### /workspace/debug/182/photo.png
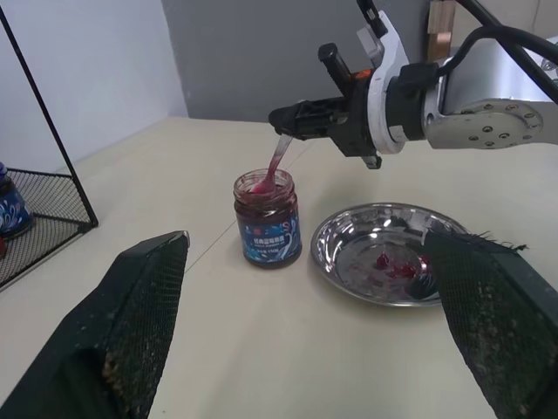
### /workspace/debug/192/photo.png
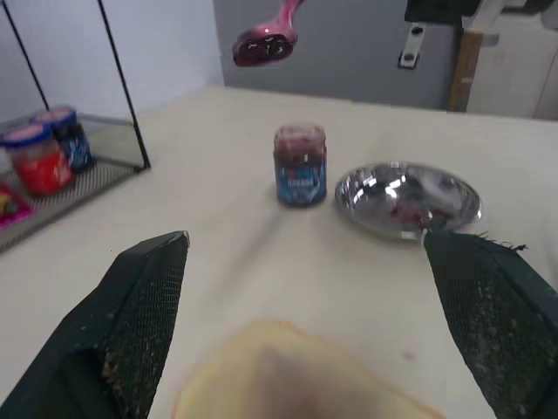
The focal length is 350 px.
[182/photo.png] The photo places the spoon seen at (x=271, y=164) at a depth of 0.304 metres.
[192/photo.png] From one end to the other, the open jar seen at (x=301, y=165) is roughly 0.087 metres.
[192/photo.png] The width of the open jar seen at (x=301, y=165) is 0.053 metres.
